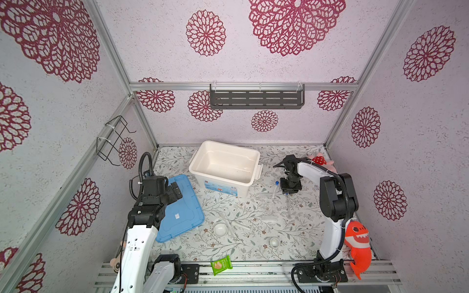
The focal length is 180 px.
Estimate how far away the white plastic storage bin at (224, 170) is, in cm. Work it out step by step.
Actual size ≈ 28.0 cm
Edges: (220, 196), (229, 145)
Size in pixels = √((229 − 220)² + (196 − 145)²) = 52 px
Depth = focal length × actual size ÷ size in pixels = 180 × 28.0 ÷ 52 = 96.9 cm
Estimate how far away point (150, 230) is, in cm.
47.3
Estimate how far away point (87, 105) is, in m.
0.700
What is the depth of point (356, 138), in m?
1.011
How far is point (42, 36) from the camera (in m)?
0.534
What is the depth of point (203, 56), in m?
0.849
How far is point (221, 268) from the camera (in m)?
0.763
